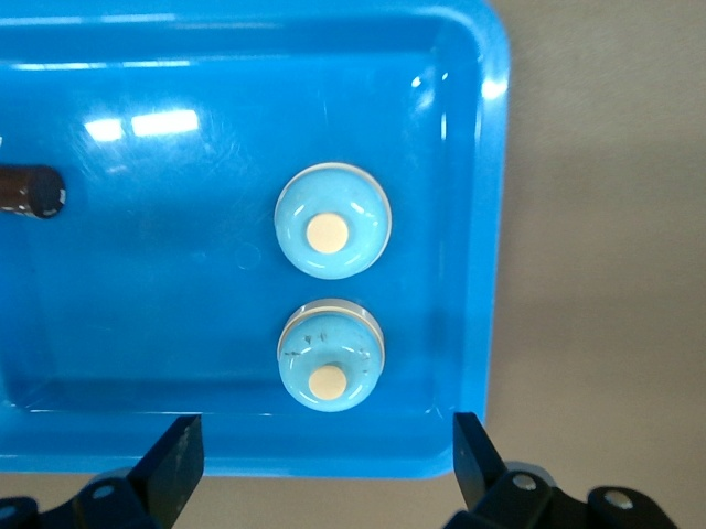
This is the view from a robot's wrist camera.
Where in the image do you see the dark capacitor, and how far from the camera (in inches)?
(x=28, y=190), 8.7 inches
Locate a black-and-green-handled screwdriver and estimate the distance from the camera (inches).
No black-and-green-handled screwdriver in view
